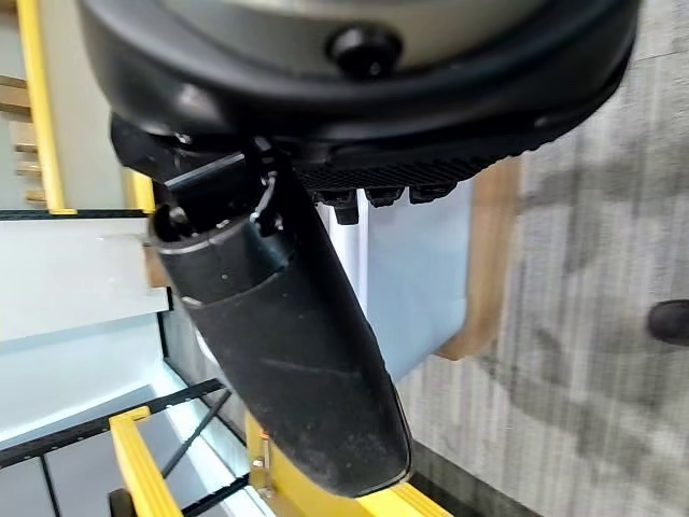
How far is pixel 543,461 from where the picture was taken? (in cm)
62 cm
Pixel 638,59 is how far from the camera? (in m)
0.45 m
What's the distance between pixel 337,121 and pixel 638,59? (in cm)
64 cm
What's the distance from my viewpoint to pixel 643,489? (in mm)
515 mm
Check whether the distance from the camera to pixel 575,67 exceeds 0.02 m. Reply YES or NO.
YES
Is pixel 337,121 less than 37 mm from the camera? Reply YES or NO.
NO
